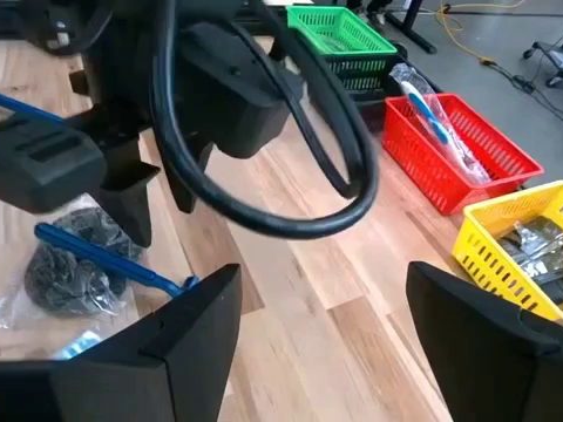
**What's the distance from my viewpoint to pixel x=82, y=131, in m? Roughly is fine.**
Looks like 0.18 metres.

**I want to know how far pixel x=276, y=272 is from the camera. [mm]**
Roughly 316 millimetres.

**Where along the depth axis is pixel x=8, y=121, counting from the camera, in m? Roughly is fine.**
It's roughly 0.16 metres from the lens.

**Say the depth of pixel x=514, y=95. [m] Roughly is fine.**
It's about 2.70 metres away.

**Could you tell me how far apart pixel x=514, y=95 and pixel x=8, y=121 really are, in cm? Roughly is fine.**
Looks like 323 centimetres.

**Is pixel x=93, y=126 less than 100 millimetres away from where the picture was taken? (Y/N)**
N.

